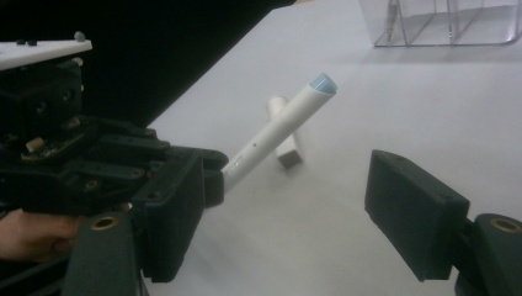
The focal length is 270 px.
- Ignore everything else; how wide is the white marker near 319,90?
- Looks like 1.2cm.
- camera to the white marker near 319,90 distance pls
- That's 13.1cm.
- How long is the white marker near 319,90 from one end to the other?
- It's 8.0cm long.
